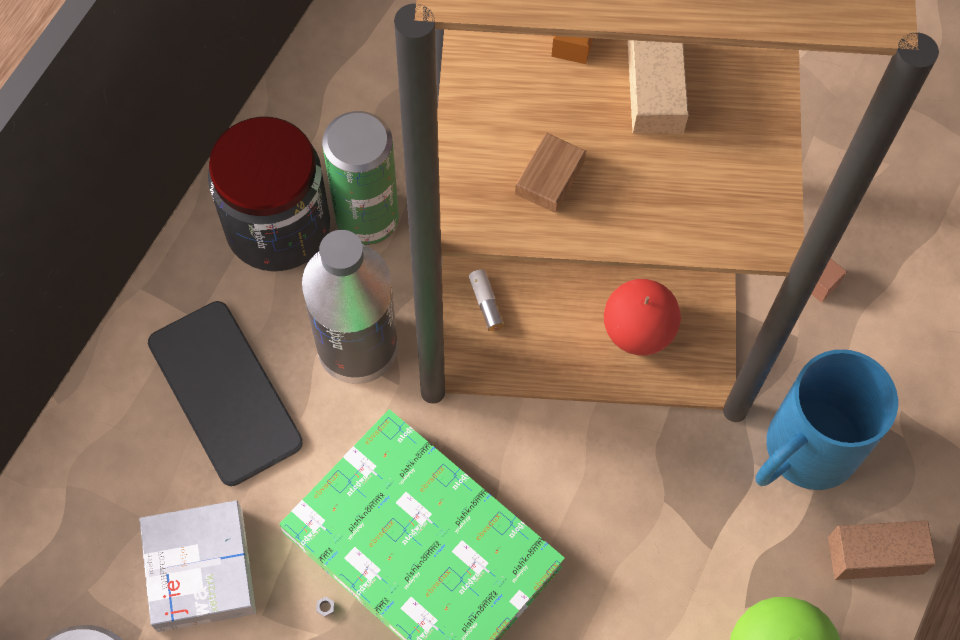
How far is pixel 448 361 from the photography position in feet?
3.95

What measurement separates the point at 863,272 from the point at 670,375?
190 millimetres

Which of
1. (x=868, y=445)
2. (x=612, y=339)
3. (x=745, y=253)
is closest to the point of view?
(x=745, y=253)

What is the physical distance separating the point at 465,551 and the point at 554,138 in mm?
330

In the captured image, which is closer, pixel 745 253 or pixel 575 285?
pixel 745 253

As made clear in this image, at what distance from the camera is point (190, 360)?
1.20m

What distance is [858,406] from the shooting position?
3.812ft

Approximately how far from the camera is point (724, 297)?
1228 mm

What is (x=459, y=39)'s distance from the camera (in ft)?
3.34

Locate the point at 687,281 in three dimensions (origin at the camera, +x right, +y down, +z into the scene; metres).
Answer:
(0.170, -0.032, 1.233)

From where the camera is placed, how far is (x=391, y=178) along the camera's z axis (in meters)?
1.17

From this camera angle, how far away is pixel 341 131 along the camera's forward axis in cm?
113.8

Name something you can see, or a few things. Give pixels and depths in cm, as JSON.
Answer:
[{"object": "book", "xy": [420, 540], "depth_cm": 112.3}]

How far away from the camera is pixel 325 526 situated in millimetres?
1127

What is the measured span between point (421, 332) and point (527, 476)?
17.7cm

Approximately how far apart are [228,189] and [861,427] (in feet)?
1.71

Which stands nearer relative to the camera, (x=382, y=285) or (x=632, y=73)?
(x=632, y=73)

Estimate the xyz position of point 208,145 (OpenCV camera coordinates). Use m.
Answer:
(-0.262, -0.168, 1.452)
